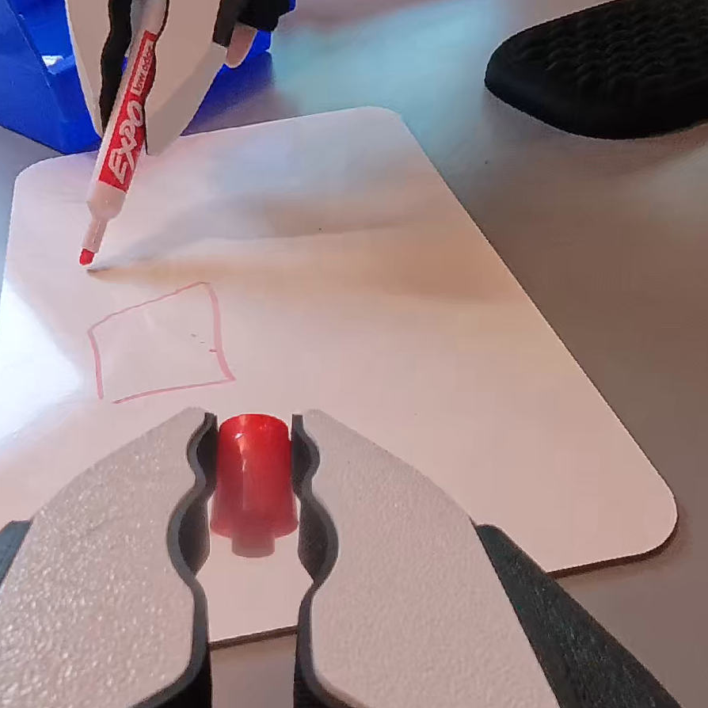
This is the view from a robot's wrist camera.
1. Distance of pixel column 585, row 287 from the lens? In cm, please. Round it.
31cm
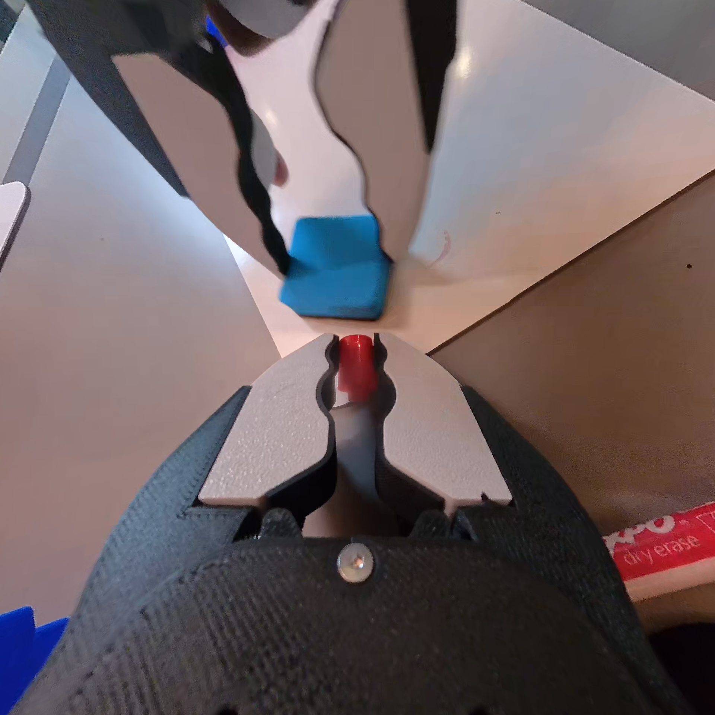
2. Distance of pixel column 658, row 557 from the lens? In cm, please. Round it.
9cm
